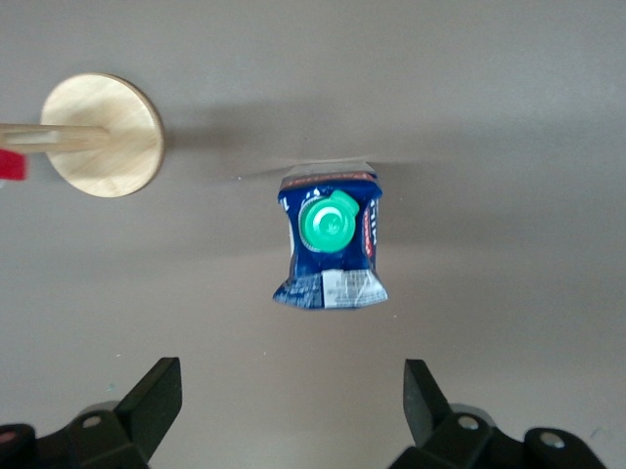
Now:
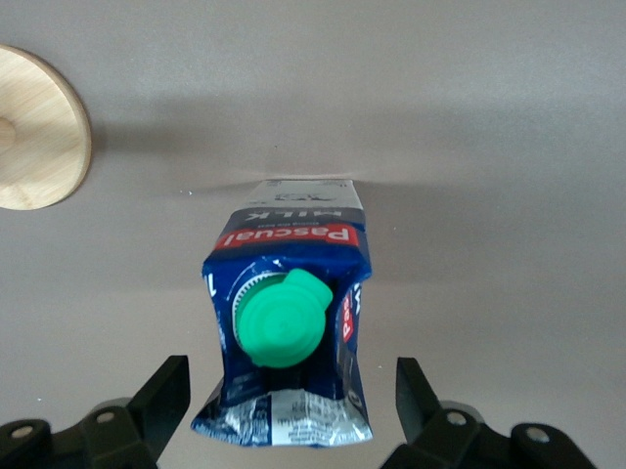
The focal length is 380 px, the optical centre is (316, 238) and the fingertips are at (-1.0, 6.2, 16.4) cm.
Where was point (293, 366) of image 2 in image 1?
[338, 251]
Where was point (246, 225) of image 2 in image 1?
[299, 177]
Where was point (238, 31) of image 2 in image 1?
[274, 53]
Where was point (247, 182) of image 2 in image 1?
[284, 167]
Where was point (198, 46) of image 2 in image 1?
[244, 65]
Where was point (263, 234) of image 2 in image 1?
[312, 178]
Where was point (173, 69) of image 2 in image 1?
[226, 84]
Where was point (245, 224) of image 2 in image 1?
[298, 177]
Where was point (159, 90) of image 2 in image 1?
[215, 100]
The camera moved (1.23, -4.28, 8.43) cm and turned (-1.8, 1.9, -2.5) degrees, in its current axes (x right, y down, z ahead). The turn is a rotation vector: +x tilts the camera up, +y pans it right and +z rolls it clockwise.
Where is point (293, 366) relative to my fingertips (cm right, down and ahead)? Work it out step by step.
Match in image 1: (338, 251)
Lens distortion: small
Without the rotation = (338, 251) rotated by (1.8, -1.9, 2.5) degrees = (325, 240)
Parallax in y = 240 - 366 = -126 px
Pixels from centre = 240 - 238 = 2 px
Depth = (focal length * move down - pixels from centre * move ahead) / parallax = (380 * (-4.28) - 2 * 8.43) / (-126) = (-1626.4 - 16.86) / (-126) = -1643.26 / (-126) = 13.0 cm
Right of the camera = (x - centre x) * depth / focal length = (293 - 316) * 13.0 / 380 = -0.8 cm
Down from the camera = (y - centre y) * depth / focal length = (366 - 238) * 13.0 / 380 = 4.4 cm
Offset = (right, down, depth) - fingertips = (-0.8, 4.4, 13.0) - (-1.0, 6.2, 16.4) = (0.2, -1.8, -3.4) cm
Would the fingertips close on that exact spot? no
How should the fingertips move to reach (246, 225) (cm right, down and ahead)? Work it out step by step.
Match in image 1: (299, 177)
Lens distortion: small
Without the rotation = (299, 177) rotated by (1.8, -1.9, 2.5) degrees = (289, 164)
Parallax in y = 164 - 225 = -61 px
Pixels from centre = 164 - 238 = -74 px
Depth = (focal length * move down - pixels from centre * move ahead) / parallax = (380 * (-4.28) - (-74) * 8.43) / (-61) = (-1626.4 - (-623.82)) / (-61) = -1002.58 / (-61) = 16.4 cm
Right of the camera = (x - centre x) * depth / focal length = (246 - 316) * 16.4 / 380 = -3.0 cm
Down from the camera = (y - centre y) * depth / focal length = (225 - 238) * 16.4 / 380 = -0.6 cm
Offset = (right, down, depth) - fingertips = (-3.0, -0.6, 16.4) - (-1.0, 6.2, 16.4) = (-2.0, -6.8, 0.0) cm
Would the fingertips close on that exact spot? no
